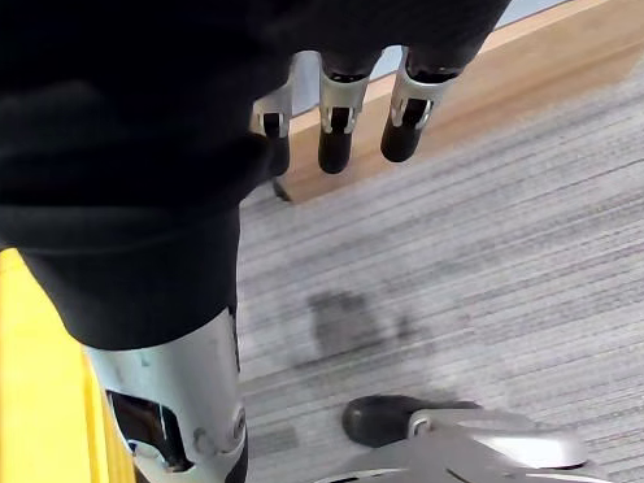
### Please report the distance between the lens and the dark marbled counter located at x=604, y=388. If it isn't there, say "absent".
absent

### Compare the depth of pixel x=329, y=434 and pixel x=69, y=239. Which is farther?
Pixel x=329, y=434

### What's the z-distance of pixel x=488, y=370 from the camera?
0.546 m

